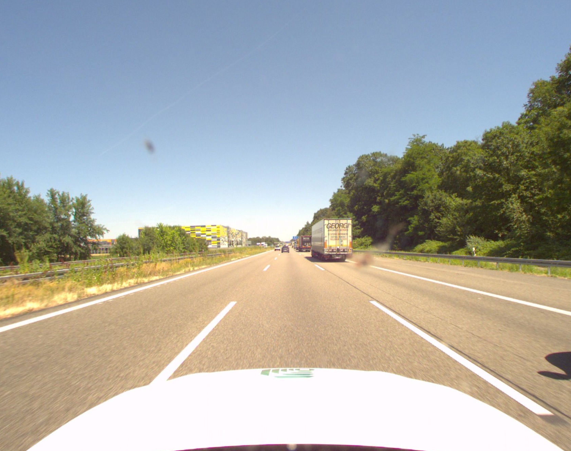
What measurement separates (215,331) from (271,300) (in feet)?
11.0

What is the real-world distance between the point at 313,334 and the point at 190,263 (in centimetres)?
2060

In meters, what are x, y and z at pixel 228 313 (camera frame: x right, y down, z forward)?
(-1.26, 1.96, 7.34)

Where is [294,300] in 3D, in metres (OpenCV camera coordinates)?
(0.29, 2.05, 9.02)

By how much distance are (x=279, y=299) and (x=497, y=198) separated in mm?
43694

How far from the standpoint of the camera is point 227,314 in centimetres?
716

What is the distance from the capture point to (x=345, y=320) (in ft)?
21.2

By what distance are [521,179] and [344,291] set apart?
4058cm

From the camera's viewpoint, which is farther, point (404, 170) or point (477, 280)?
point (404, 170)

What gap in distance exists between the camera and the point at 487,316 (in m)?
6.67

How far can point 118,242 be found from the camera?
7188 cm

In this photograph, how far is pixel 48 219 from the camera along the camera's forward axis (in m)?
47.0

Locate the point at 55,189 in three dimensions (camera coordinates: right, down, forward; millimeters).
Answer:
(-33439, -5069, 48311)

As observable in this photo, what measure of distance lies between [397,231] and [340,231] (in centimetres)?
4813

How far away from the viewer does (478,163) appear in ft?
142

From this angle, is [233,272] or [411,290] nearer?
[411,290]

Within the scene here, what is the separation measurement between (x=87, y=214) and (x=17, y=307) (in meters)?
50.7

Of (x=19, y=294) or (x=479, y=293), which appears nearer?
(x=19, y=294)

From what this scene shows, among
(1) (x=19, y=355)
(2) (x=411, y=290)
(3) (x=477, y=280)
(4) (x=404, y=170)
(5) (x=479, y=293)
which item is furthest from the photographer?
(4) (x=404, y=170)

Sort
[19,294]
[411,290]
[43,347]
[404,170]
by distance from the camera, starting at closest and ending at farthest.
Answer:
[43,347] < [19,294] < [411,290] < [404,170]

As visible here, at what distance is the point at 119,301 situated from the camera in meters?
9.17

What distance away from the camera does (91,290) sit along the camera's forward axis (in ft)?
36.1

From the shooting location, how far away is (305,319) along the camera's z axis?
21.9ft
